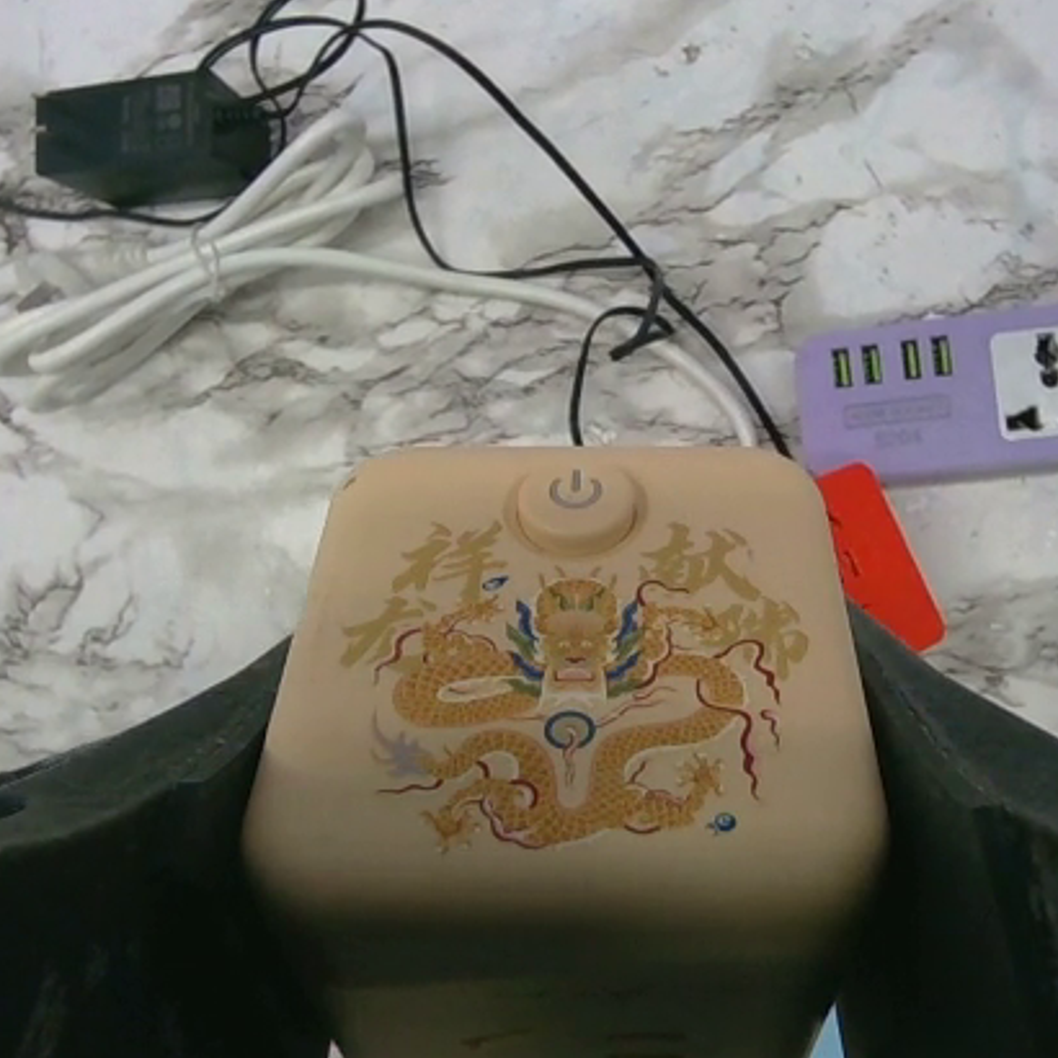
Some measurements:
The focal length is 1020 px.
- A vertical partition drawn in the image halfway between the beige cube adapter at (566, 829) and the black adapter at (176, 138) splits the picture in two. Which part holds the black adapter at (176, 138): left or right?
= left
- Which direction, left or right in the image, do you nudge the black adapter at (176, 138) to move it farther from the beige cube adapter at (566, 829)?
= left
